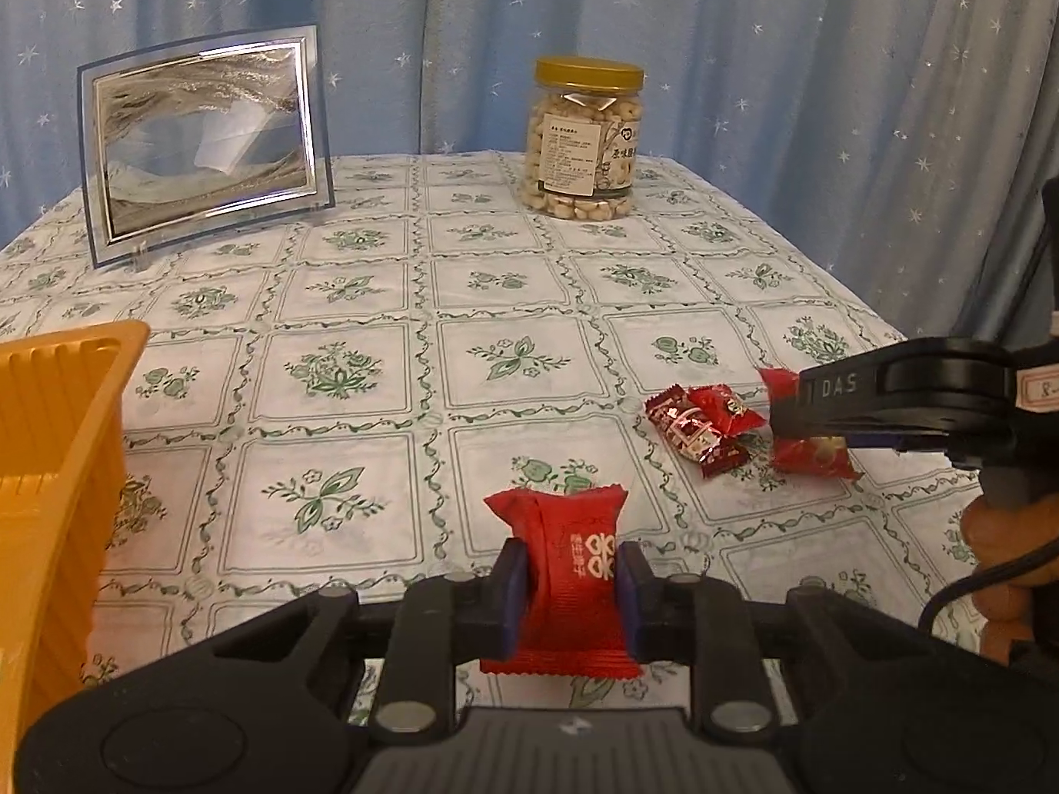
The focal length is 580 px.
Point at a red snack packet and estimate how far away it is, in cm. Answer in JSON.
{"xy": [570, 629], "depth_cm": 13.7}
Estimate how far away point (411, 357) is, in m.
0.301
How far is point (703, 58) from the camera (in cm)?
69.9
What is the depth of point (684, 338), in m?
0.348
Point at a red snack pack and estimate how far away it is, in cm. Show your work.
Pixel: (681, 421)
Endpoints: (655, 396), (730, 468)
Size in the image = √((730 - 655)² + (468 - 396)²) = 104 px
True size ≈ 5.1 cm
Distance = focal length × true size / size in the image = 580 × 5.1 / 104 = 28.4 cm
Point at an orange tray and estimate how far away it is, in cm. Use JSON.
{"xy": [87, 362], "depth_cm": 18.5}
